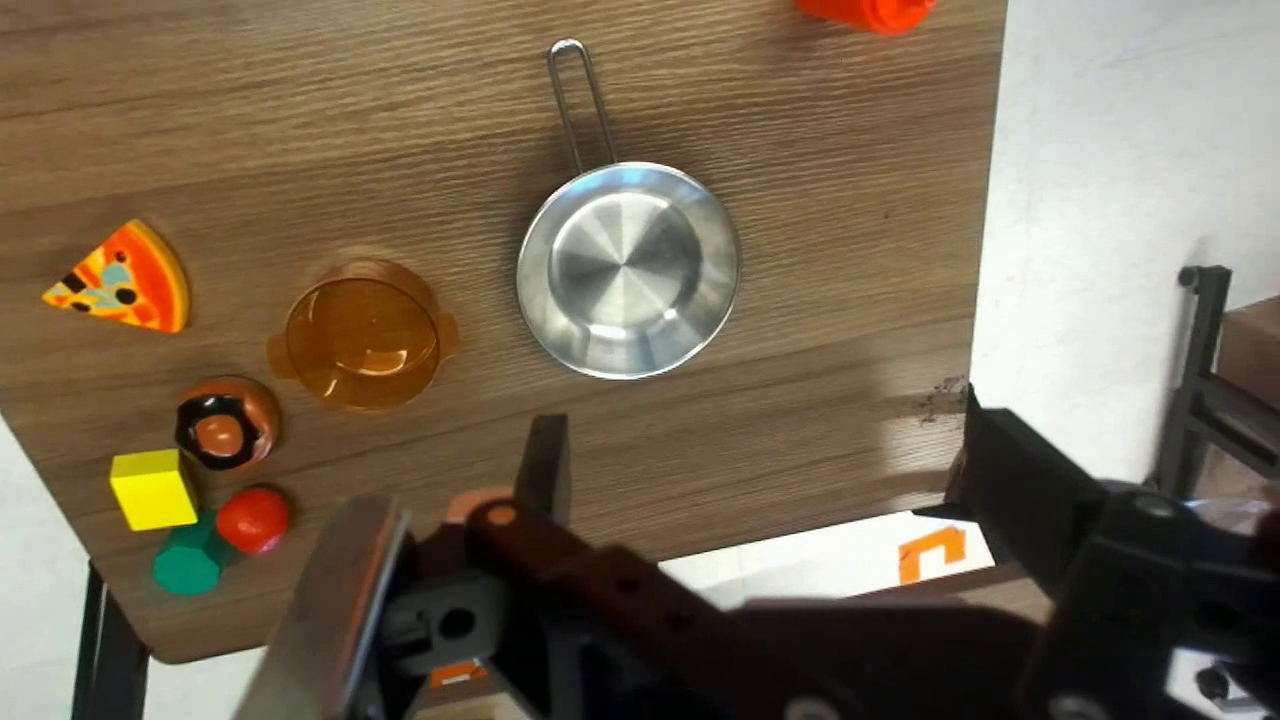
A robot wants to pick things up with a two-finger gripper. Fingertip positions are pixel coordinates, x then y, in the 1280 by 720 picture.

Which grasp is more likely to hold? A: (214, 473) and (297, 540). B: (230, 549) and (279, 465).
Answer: A

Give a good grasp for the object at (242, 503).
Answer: [[211, 480], [304, 530]]

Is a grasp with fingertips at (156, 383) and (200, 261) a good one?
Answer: No

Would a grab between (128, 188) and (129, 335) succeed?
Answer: Yes

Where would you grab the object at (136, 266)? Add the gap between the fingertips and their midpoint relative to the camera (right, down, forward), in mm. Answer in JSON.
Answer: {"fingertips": [[86, 227], [205, 334]], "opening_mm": 80, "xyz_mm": [-277, -43, 416]}

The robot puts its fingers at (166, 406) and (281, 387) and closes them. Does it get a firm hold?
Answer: Yes

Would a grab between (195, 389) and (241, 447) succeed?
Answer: No

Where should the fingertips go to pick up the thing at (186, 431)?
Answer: [[168, 386], [293, 444]]

